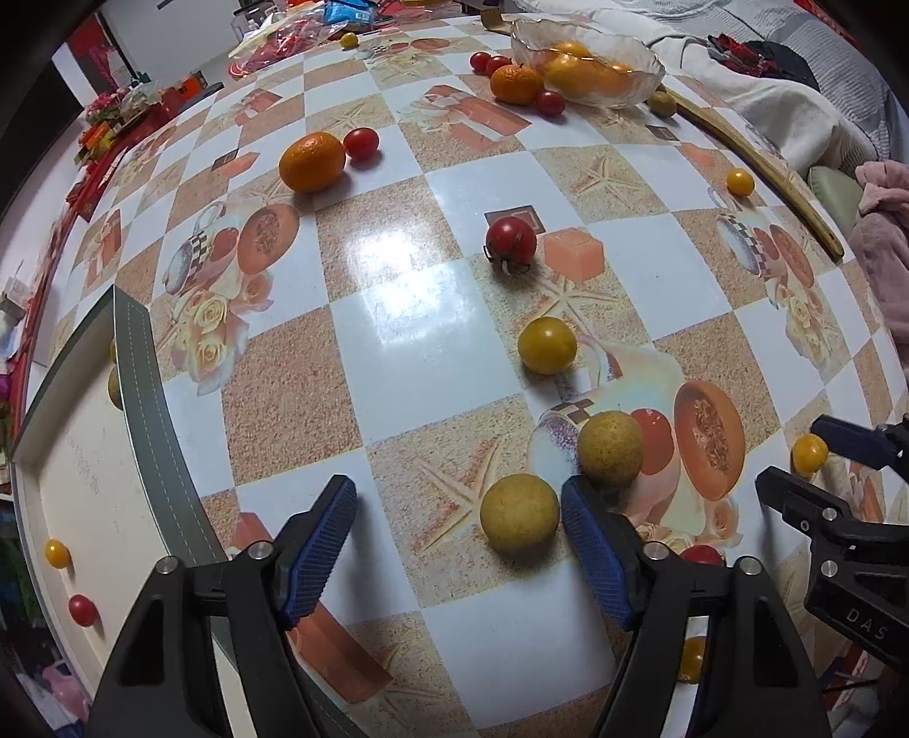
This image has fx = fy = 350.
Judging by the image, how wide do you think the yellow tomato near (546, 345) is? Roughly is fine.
21 mm.
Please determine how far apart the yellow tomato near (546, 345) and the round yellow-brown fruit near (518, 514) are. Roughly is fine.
56 mm.
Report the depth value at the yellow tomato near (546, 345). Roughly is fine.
117 mm.
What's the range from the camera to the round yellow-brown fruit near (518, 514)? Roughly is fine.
100 mm.
